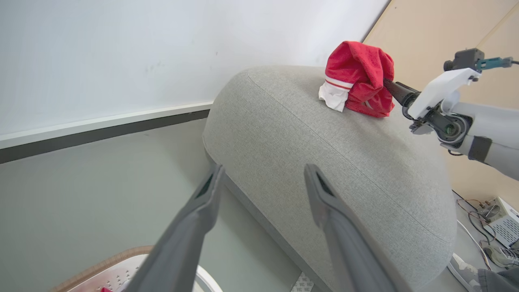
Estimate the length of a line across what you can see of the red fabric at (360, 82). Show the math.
Physical size ~ 12.1 cm
Opposite edges: (353, 110), (371, 46)
Size in the image = sqrt((371 - 353)**2 + (110 - 46)**2) = 66 px
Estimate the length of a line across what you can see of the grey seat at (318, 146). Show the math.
Physical size ~ 51.1 cm
Opposite edges: (250, 69), (434, 277)
Size in the image = sqrt((434 - 250)**2 + (277 - 69)**2) = 278 px
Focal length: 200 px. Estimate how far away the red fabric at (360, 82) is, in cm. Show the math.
Depth = focal length * physical size / size in the image = 200 * 12.1 / 66 = 36.7 cm
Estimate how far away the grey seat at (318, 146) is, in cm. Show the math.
Depth = focal length * physical size / size in the image = 200 * 51.1 / 278 = 36.8 cm
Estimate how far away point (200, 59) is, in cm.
59.5
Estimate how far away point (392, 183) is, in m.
0.325
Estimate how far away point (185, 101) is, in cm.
67.2
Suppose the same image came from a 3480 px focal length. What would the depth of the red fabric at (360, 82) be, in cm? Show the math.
Depth = focal length * physical size / size in the image = 3480 * 12.1 / 66 = 638.0 cm
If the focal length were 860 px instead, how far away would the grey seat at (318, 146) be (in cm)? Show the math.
Depth = focal length * physical size / size in the image = 860 * 51.1 / 278 = 158.1 cm
